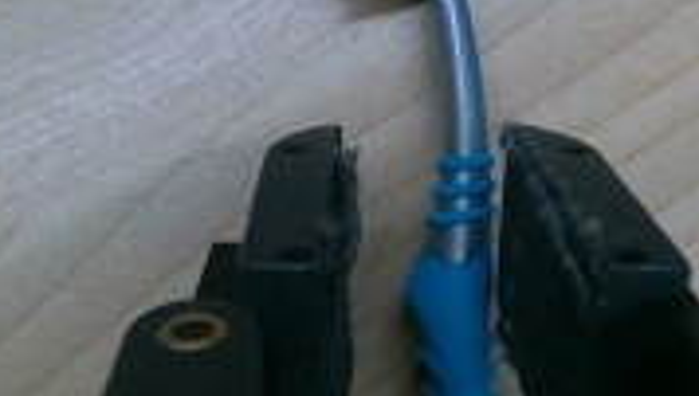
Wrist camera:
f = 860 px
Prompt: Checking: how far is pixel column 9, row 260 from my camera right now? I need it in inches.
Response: That's 4.7 inches.

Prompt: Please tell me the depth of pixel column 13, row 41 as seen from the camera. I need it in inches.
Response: I'd estimate 4.9 inches.

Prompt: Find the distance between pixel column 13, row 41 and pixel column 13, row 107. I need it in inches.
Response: Approximately 0.4 inches.

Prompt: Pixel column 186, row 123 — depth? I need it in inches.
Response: 4.8 inches or so.

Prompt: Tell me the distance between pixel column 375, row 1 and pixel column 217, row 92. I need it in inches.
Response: Roughly 1.0 inches in a straight line.

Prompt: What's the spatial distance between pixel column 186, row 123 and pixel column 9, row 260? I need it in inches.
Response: 1.2 inches

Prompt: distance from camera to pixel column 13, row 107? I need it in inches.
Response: Roughly 4.8 inches from the viewpoint.

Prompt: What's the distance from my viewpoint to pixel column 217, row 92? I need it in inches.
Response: Maybe 4.8 inches.

